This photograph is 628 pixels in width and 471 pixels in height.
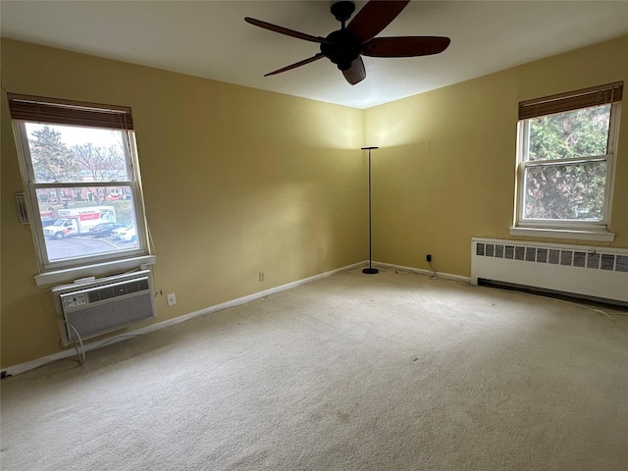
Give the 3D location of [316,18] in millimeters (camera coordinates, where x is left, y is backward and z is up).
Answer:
(-17, -2131, 1488)

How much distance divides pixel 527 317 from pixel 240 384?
2.57 metres

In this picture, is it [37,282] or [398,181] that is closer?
[37,282]

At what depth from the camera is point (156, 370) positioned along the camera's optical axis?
2287 millimetres

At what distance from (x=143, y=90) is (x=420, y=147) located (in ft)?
10.6

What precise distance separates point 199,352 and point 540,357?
2541 mm

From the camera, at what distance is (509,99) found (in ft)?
10.8

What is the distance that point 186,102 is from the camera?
299cm

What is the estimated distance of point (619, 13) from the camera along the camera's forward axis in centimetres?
221

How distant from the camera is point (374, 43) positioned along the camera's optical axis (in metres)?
1.92

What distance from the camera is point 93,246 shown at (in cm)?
267

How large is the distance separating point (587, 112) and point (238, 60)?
3.26 meters

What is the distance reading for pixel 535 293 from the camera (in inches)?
134

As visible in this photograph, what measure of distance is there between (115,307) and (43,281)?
1.73 ft

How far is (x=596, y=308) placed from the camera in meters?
2.93

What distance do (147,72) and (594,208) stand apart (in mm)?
4345

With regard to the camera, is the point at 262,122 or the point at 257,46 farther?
the point at 262,122

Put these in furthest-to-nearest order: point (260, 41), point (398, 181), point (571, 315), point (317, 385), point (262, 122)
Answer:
point (398, 181) > point (262, 122) > point (571, 315) > point (260, 41) > point (317, 385)

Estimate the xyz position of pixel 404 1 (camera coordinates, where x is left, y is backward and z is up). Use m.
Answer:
(-0.43, -1.47, 1.10)

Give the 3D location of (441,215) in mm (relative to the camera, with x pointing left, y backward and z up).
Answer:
(-1655, -4055, 262)

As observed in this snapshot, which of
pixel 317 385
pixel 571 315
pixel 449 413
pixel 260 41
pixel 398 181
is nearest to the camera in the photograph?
pixel 449 413

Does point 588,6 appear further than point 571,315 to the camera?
No

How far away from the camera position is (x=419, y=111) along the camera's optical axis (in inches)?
161
